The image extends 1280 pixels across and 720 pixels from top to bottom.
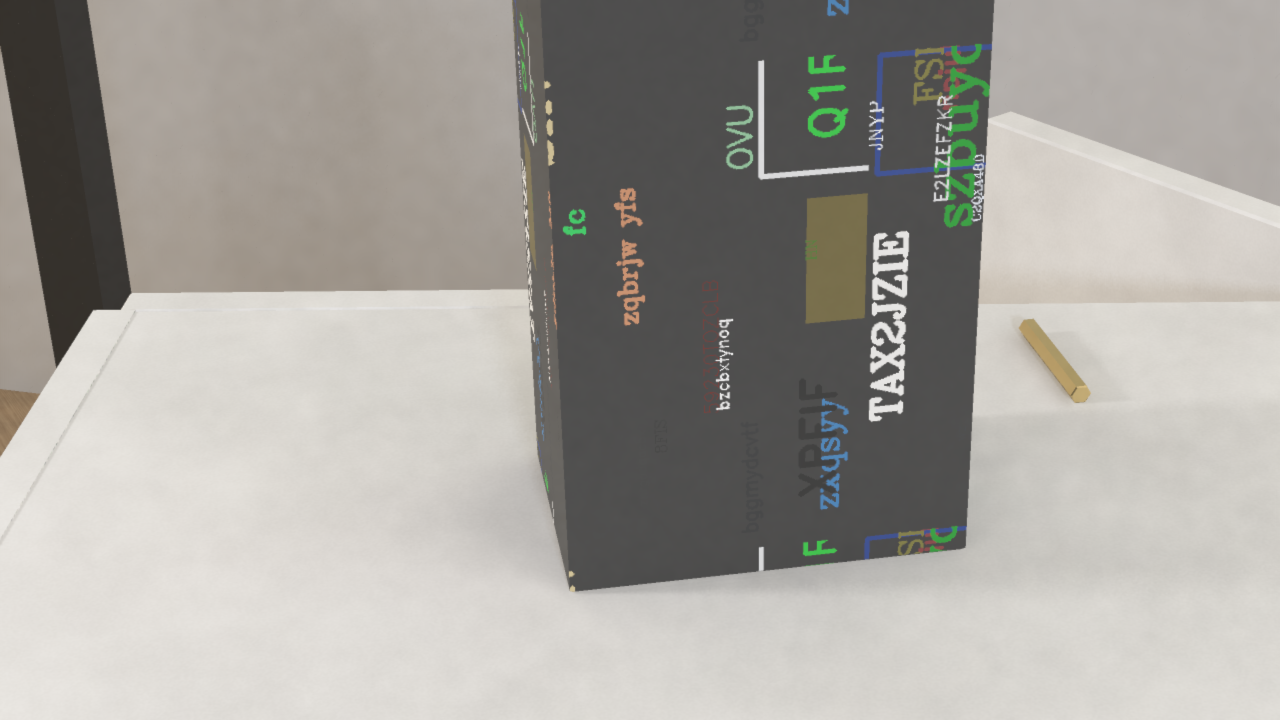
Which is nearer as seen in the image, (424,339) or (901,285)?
(901,285)

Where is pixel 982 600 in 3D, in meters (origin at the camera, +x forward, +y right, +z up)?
(0.483, 0.081, -0.057)

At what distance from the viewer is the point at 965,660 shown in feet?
1.516

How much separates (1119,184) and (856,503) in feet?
0.920

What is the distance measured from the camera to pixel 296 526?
52.2 cm

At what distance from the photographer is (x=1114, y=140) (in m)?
3.107

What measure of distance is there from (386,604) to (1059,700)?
15.8 cm

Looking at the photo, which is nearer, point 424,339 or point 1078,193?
point 424,339

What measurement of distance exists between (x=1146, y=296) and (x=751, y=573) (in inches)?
11.47

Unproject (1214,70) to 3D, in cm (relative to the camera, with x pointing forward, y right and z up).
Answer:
(301.8, 84.4, 42.5)

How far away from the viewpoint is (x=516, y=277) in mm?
3503

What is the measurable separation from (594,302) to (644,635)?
7.9 centimetres

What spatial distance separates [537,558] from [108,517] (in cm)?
11.4

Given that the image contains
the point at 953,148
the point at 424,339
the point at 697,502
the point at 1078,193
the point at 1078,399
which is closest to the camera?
the point at 953,148

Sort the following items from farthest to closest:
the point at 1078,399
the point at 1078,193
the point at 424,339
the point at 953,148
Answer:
the point at 1078,193 → the point at 424,339 → the point at 1078,399 → the point at 953,148

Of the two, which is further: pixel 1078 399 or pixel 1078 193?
pixel 1078 193

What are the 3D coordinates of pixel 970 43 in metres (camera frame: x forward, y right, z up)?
(0.444, 0.071, 0.068)

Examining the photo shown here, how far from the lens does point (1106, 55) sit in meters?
3.053

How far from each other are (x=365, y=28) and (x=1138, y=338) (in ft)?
9.457

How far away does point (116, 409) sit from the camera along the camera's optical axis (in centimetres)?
58.1

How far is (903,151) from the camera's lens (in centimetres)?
45.3

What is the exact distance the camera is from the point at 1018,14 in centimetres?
306.2

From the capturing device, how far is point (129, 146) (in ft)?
11.819
